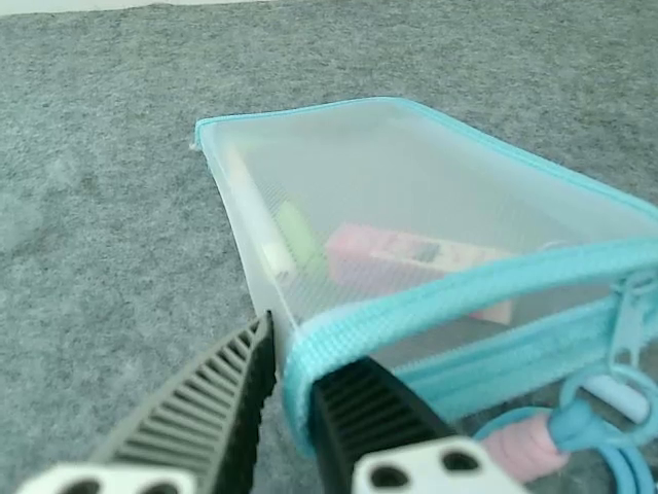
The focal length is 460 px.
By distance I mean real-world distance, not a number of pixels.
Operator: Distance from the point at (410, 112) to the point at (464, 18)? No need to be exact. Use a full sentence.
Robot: In the real scene, the point at (464, 18) and the point at (410, 112) are separated by 0.13 m, point to point.
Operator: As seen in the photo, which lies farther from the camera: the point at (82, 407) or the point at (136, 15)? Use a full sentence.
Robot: Of the point at (82, 407) and the point at (136, 15), the camera is farther from the point at (136, 15).
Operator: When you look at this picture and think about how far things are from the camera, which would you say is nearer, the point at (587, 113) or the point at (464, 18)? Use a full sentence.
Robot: In the comparison between the point at (587, 113) and the point at (464, 18), the closer to the camera is the point at (587, 113).
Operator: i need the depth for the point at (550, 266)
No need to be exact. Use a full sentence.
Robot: Measured from the camera, the point at (550, 266) is 0.12 m away.
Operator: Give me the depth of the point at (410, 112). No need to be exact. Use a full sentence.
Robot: The camera sees the point at (410, 112) at a depth of 0.28 m.
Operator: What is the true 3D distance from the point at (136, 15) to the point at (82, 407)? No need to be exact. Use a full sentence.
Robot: The 3D distance between the point at (136, 15) and the point at (82, 407) comes to 0.30 m.
